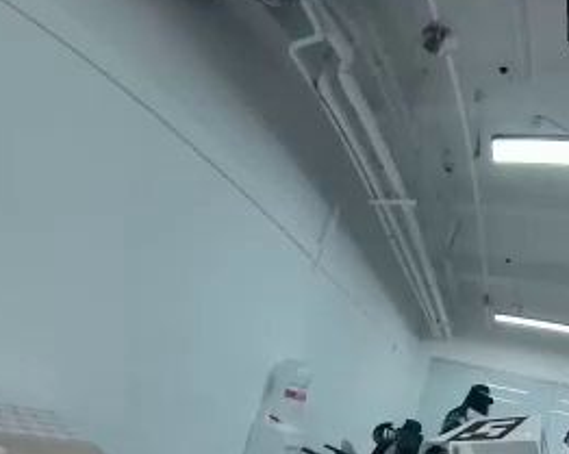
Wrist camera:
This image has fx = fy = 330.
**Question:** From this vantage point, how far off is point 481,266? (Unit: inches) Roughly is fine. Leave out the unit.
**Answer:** 155

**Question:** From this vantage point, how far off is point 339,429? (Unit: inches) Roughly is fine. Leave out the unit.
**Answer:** 105

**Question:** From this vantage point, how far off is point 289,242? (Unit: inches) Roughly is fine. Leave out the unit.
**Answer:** 91

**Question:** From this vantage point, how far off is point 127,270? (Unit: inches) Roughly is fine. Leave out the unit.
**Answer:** 56

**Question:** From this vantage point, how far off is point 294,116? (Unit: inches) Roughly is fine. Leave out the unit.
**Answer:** 96

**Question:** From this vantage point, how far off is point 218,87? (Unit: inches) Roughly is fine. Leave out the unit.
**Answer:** 76

